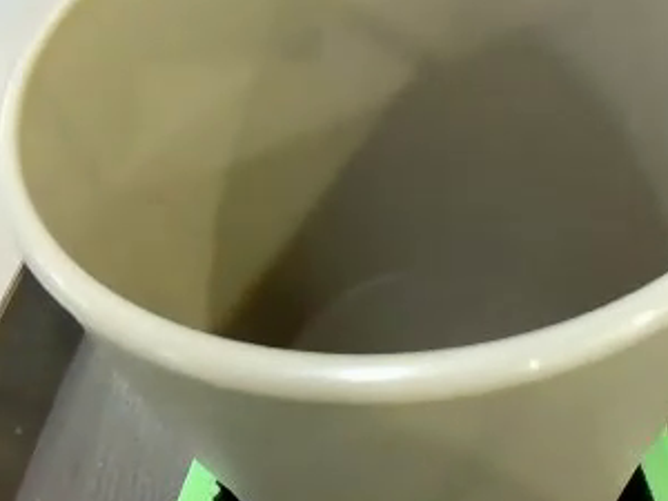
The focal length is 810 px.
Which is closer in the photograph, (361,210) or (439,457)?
(439,457)

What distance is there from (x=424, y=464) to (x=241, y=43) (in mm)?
68

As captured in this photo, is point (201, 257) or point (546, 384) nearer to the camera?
point (546, 384)

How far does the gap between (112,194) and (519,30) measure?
0.061m

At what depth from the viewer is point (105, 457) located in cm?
23.5

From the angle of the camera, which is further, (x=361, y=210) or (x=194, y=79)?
(x=361, y=210)

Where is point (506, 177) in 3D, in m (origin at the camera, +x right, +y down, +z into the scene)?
(0.028, -0.012, 0.130)

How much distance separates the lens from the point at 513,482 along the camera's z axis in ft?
0.232

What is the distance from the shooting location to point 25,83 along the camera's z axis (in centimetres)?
7.9

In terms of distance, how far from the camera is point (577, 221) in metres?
0.125

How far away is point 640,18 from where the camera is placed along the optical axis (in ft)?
0.313

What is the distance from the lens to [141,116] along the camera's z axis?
101mm

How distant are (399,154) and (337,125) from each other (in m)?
0.012

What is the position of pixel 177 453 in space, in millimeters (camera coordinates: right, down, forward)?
(-47, 59, 230)

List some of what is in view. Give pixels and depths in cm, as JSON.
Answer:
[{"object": "brown cup", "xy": [415, 230], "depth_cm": 14.2}]

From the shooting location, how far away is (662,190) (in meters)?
0.103

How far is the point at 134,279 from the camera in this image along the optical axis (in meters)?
0.101
